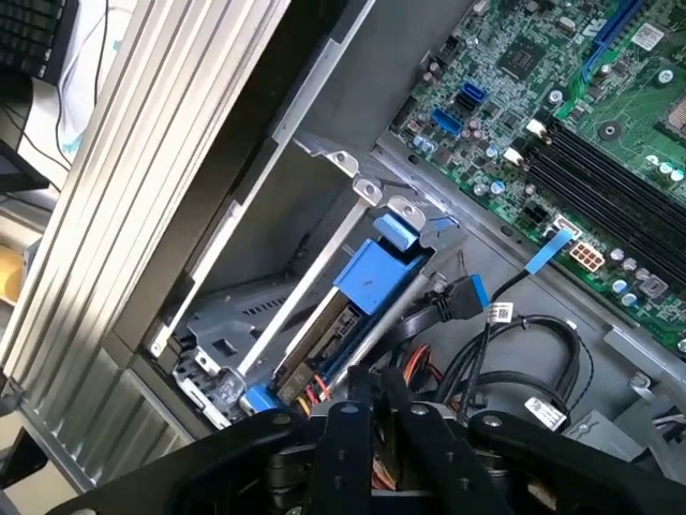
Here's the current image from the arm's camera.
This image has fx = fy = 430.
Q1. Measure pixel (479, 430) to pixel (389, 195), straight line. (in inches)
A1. approx. 4.1 in

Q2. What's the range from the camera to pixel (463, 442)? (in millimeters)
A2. approx. 96 mm

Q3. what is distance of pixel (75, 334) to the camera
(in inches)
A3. approx. 19.7 in

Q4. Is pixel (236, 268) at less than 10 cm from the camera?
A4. no

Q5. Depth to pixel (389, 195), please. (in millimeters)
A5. approx. 182 mm

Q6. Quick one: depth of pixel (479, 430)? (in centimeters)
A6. approx. 10.6 cm

